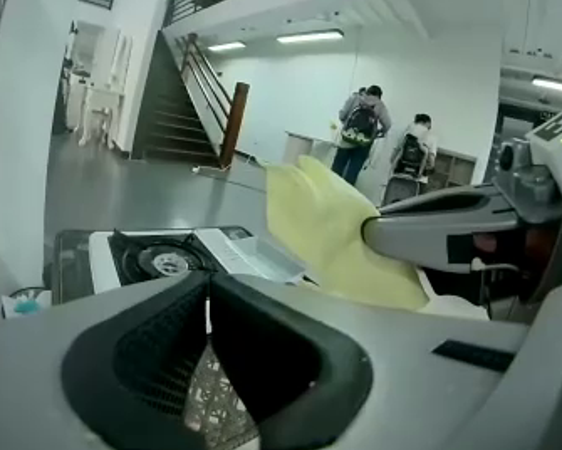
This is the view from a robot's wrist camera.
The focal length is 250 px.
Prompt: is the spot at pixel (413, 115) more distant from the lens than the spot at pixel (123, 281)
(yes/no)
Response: yes

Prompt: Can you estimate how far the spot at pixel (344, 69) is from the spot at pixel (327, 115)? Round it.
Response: ~0.8 meters

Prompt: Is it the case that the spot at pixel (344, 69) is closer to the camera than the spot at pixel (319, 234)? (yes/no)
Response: no

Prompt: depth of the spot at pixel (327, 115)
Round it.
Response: ~3.8 meters

